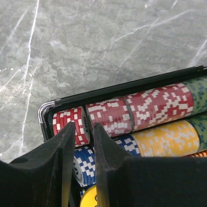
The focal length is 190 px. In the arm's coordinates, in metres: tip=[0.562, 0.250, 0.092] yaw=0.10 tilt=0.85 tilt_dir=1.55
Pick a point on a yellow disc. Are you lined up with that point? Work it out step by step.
Yellow disc: pixel (89, 197)
Going straight down, the gripper lands at: (81, 121)
Error right in the image ≈ 0.008 m
Error up in the image ≈ -0.082 m
Image right, in the arm's axes = (cos(yaw), sin(yaw)) = (cos(0.10), sin(0.10)) = (0.995, 0.100)
Image up, in the arm's axes = (-sin(yaw), cos(yaw)) = (-0.100, 0.995)
Move = error right × image right + error up × image up = 0.008 × (0.995, 0.100) + (-0.082) × (-0.100, 0.995) = (0.016, -0.081) m
Target = tip + move = (0.562, 0.250) + (0.016, -0.081) = (0.578, 0.169) m
Length of the move = √(0.016² + (-0.081)²) = 0.083 m
Lined up (within 0.02 m)? 0.083 ≥ 0.02, so no
